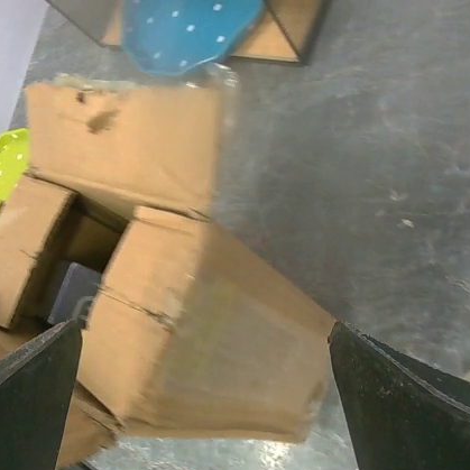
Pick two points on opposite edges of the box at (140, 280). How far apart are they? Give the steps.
Physical size ≈ 27.3 cm
Opposite edges: (15, 190), (317, 407)
Size in pixels = √((317 - 15)² + (407 - 190)²) = 372 px
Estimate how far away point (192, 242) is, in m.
0.19
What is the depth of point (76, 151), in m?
0.24
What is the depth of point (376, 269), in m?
0.36
